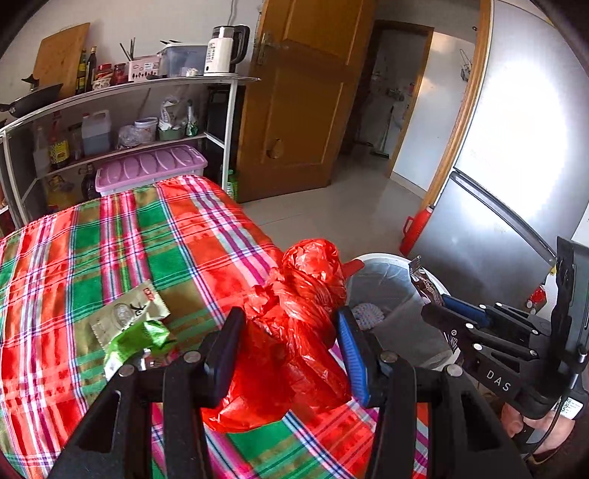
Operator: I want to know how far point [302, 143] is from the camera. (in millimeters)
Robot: 1339 millimeters
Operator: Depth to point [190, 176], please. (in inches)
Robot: 15.4 inches
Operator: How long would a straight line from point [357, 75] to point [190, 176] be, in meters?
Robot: 1.417 meters
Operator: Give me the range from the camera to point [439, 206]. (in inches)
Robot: 25.9 inches
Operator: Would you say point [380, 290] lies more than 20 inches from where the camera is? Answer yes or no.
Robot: No
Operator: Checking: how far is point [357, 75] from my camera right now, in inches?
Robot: 48.1 inches
